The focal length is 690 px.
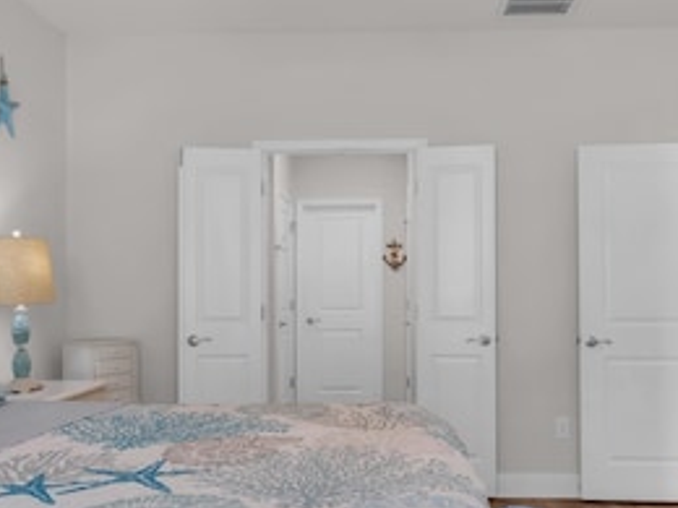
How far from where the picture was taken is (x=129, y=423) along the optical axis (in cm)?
202

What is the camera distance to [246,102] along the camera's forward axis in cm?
414

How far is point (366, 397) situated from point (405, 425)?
12.1 feet

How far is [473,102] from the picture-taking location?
4.03m

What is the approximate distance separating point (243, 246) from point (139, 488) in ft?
8.58

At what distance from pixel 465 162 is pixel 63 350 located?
242 cm

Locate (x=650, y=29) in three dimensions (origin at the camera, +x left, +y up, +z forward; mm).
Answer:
(-1787, 1267, 3956)

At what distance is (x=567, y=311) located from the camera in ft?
12.8

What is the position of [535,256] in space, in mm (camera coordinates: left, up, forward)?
(-1147, -26, 3948)

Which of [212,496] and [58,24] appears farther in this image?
[58,24]

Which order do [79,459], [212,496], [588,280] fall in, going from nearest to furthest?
1. [212,496]
2. [79,459]
3. [588,280]

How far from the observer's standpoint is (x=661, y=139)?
3929mm

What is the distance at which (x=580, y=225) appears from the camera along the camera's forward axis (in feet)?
12.2

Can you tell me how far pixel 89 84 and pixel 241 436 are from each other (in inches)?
119

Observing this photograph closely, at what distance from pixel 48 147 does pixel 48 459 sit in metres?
2.78

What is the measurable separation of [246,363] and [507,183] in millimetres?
1821

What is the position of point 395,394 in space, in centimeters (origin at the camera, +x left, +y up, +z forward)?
(-50, -126, 596)

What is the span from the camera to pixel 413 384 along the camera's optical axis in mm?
3816

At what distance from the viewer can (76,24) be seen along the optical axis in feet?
13.3

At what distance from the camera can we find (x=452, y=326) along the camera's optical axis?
383 cm

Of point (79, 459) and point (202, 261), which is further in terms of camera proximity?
point (202, 261)

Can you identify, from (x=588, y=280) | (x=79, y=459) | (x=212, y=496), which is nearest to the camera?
(x=212, y=496)
